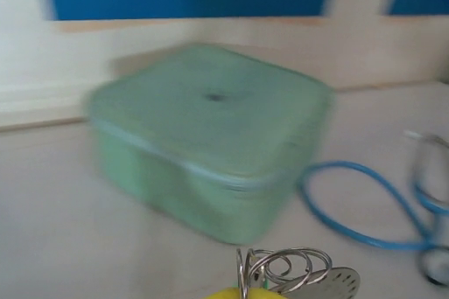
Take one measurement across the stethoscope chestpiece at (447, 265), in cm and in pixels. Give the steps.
True span ≈ 4.3 cm
Opposite edges: (447, 246), (447, 287)
Span in pixels = 287 − 246 = 41 px
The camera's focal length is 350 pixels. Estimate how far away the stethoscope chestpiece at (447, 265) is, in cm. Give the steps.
Distance from the camera = focal length × true span ÷ span in pixels = 350 × 4.3 ÷ 41 = 36.7 cm
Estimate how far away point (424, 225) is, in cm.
40.8
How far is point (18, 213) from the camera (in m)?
0.35
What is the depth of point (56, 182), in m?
0.39
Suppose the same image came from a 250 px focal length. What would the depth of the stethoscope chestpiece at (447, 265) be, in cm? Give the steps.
Distance from the camera = focal length × true span ÷ span in pixels = 250 × 4.3 ÷ 41 = 26.2 cm
